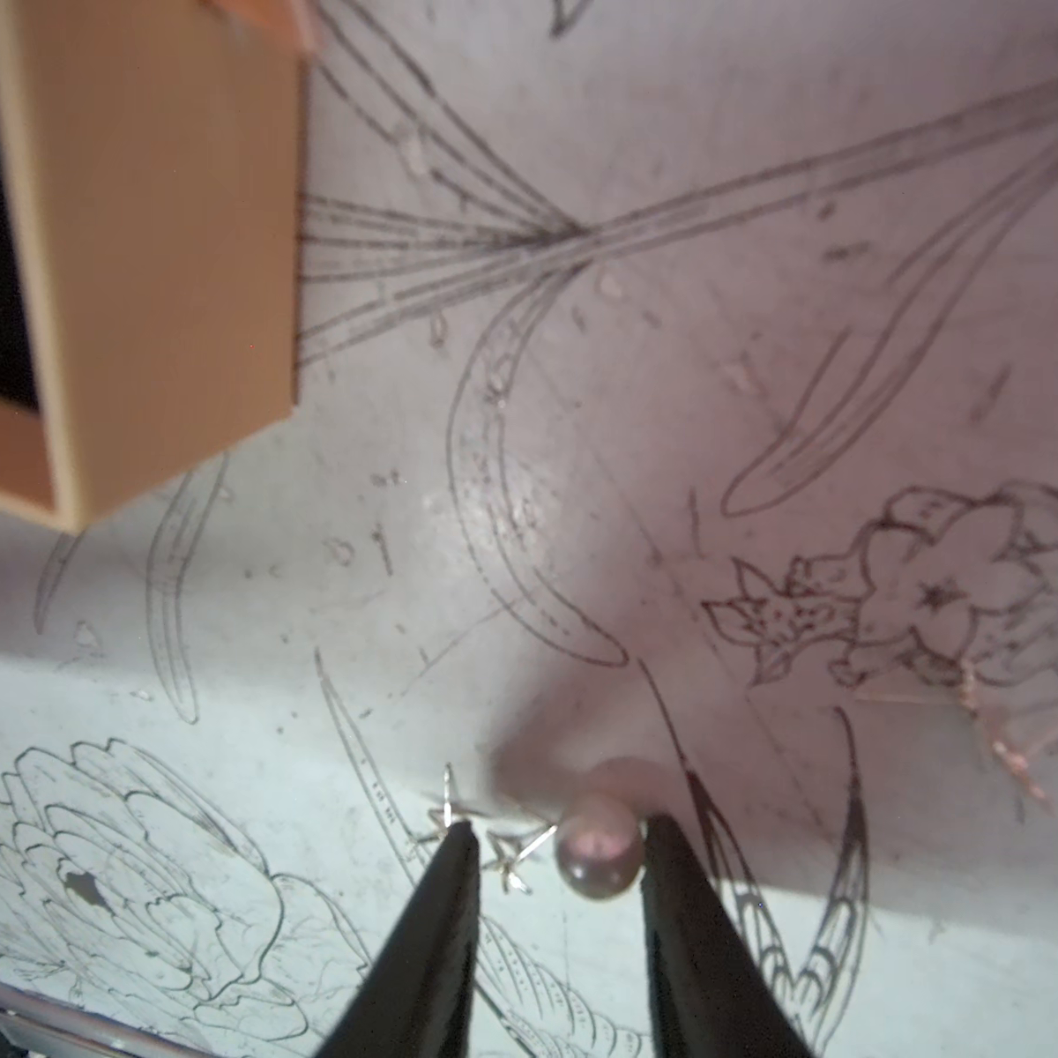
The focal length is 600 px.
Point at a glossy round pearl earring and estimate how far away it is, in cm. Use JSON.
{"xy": [600, 843], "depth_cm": 9.2}
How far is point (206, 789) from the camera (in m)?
0.124
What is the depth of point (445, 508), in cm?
8.0
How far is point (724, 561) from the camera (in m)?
0.073
